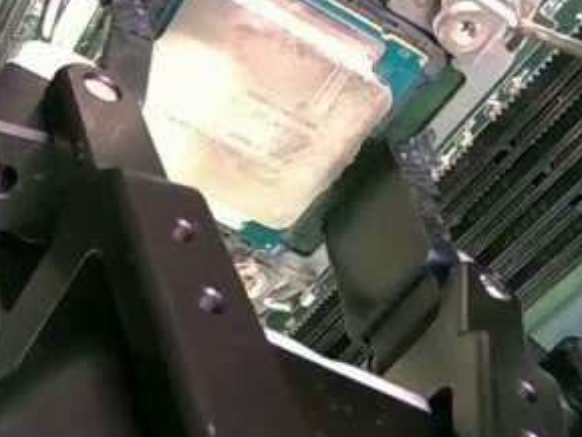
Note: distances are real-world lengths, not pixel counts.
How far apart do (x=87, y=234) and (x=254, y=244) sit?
8.0 centimetres

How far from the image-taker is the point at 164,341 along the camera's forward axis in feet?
0.234

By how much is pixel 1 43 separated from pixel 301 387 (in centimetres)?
9.1

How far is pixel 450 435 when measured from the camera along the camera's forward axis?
9.2cm

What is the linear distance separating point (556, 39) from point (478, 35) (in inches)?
0.53

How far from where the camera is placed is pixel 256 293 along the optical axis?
176mm

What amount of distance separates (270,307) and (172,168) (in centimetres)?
4.7

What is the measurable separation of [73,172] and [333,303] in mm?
98

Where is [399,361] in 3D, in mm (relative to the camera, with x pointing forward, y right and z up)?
(120, 15, -21)

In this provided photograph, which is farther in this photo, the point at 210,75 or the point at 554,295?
the point at 554,295

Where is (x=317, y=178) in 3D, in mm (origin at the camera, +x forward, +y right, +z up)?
(156, 5, 8)

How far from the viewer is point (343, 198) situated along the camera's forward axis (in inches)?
6.17

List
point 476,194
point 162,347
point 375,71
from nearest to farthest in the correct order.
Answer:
point 162,347, point 375,71, point 476,194

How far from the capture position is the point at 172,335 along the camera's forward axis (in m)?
0.072

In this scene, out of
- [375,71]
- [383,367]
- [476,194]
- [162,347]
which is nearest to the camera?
[162,347]

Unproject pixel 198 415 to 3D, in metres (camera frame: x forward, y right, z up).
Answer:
(0.066, -0.008, -0.016)

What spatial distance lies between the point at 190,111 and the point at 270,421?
8.5cm

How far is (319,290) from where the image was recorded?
0.597 ft

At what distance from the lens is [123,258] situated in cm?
8.0

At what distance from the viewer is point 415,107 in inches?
6.16

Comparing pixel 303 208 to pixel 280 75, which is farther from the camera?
pixel 303 208

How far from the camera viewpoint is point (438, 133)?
0.520 ft
